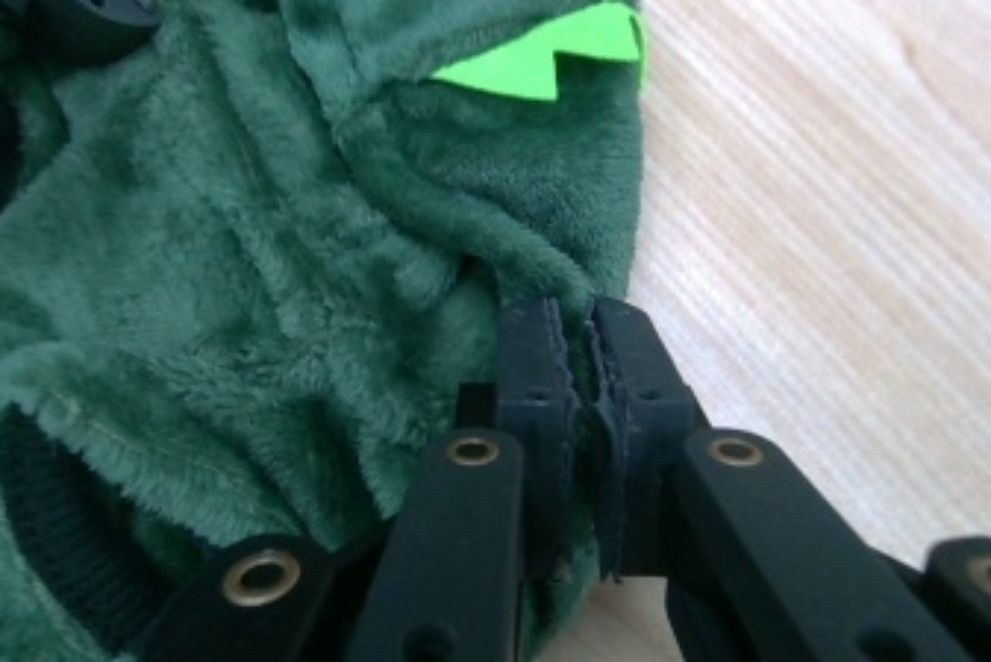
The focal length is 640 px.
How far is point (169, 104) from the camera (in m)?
0.103
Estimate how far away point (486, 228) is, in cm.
9.2
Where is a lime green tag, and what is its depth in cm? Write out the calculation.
Position in the image: (598, 33)
Endpoints: (442, 78), (641, 37)
Size in pixels = √((641 − 442)² + (78 − 37)²) = 203 px
Physical size ≈ 3.2 cm
Distance from the camera = focal length × physical size ÷ size in pixels = 640 × 3.2 ÷ 203 = 10.1 cm
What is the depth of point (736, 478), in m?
0.066
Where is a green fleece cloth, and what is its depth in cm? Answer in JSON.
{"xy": [257, 254], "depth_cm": 9.0}
